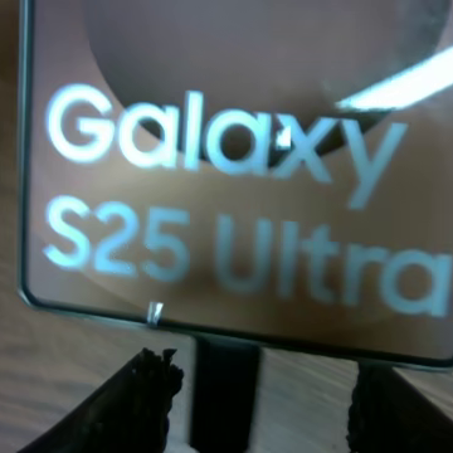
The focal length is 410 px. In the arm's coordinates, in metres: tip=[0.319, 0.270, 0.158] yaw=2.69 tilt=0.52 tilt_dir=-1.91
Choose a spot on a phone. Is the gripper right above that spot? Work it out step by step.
Phone: at (263, 137)
Spot straight below the gripper: (284, 303)
Gap right in the picture: about 0.001 m
Gap up in the picture: about 0.045 m
Picture right, in the arm's axes = (cos(yaw), sin(yaw)) = (cos(2.69), sin(2.69)) = (-0.900, 0.436)
Picture up, in the arm's axes = (-sin(yaw), cos(yaw)) = (-0.436, -0.900)
Move = gap right * picture right + gap up * picture up = 0.001 * (-0.900, 0.436) + 0.045 * (-0.436, -0.900) = (-0.021, -0.040) m
Goal = tip + move = (0.319, 0.270) + (-0.021, -0.040) = (0.298, 0.230) m
Distance to move = sqrt((-0.021)^2 + (-0.040)^2) = 0.045 m
Lined up (within 0.02 m)? 0.045 >= 0.02, so no
